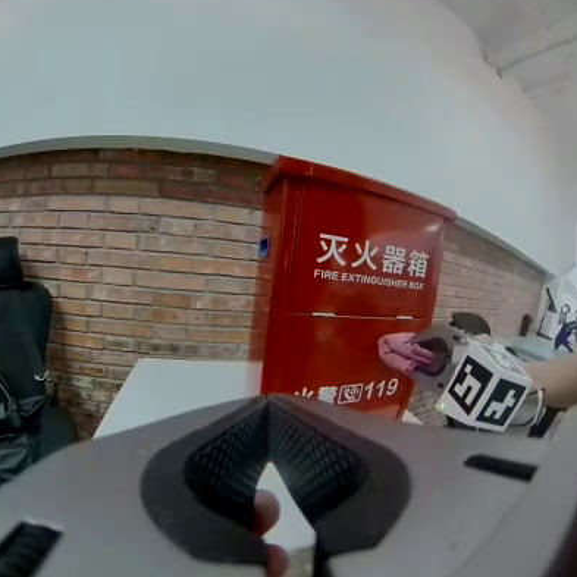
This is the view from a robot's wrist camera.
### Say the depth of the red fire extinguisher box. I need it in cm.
32.3 centimeters

